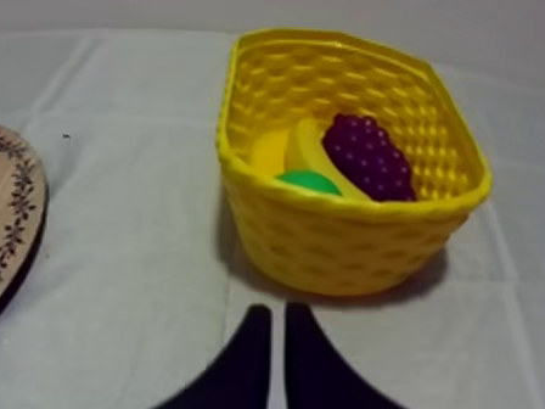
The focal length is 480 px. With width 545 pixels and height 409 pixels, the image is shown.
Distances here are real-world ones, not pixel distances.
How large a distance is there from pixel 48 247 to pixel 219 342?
155 mm

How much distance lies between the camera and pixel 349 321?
0.32 meters

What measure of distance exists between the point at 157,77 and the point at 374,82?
9.77 inches

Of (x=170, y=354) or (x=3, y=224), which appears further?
(x=3, y=224)

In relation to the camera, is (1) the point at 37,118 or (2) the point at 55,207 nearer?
(2) the point at 55,207

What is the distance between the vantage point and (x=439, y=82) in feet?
1.23

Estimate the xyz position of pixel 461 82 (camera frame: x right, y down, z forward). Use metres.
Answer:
(0.257, -0.169, 0.596)

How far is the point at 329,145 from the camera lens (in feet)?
1.30

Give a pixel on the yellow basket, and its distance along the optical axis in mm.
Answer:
(349,242), 273 mm

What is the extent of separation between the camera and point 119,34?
597 millimetres

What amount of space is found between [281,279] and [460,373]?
14.0 centimetres

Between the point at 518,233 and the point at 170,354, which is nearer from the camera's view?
the point at 170,354

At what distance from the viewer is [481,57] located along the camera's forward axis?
63.0 cm

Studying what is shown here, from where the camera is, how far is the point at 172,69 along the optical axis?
0.54 m

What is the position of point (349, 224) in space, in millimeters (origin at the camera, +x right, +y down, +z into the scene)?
(43, 11, 261)

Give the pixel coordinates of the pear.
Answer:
(309, 184)

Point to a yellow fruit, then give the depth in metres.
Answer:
(270,153), 0.430 metres

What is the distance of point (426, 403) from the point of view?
0.27 metres

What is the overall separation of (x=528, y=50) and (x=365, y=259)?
0.54 meters

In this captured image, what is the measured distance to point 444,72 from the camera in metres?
0.61
